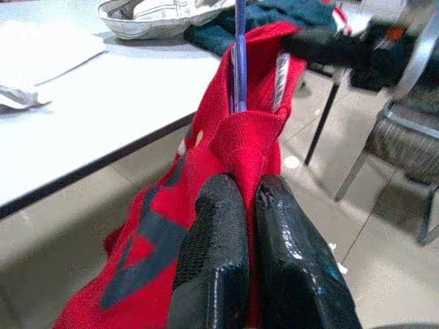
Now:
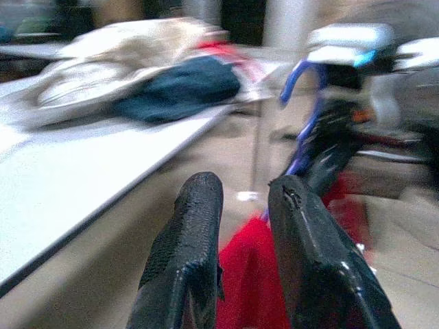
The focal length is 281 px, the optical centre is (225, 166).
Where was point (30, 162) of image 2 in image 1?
[121, 69]
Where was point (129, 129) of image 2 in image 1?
[212, 57]
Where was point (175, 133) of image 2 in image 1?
hidden
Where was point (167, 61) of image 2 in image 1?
out of view
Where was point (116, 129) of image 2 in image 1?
[200, 54]
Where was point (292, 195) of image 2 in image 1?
on the gripper
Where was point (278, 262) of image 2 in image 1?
on the gripper
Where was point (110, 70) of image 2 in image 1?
out of view
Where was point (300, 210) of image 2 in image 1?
on the gripper
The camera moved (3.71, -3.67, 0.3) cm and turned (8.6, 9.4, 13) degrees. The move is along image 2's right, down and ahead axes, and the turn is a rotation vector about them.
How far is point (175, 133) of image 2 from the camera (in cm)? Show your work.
In image 1: hidden, so can't triangulate
Estimated depth ≈ 52.4 cm
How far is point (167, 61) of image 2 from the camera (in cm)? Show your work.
In image 1: out of view, so can't triangulate
Estimated depth ≈ 71.5 cm
